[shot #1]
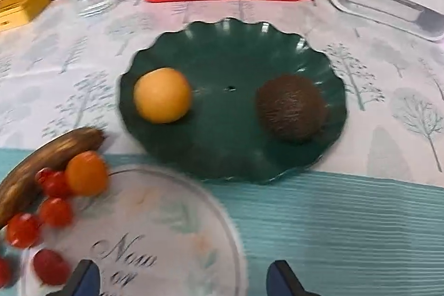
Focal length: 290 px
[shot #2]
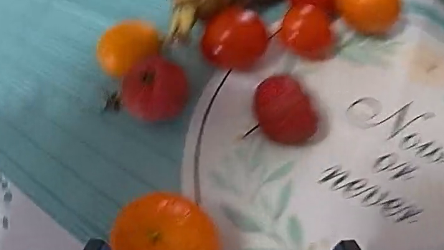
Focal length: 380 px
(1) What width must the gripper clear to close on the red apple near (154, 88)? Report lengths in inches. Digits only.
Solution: 1.3
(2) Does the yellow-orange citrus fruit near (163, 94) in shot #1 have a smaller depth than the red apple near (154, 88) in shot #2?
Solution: no
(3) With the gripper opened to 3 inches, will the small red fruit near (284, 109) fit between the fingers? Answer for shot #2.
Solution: yes
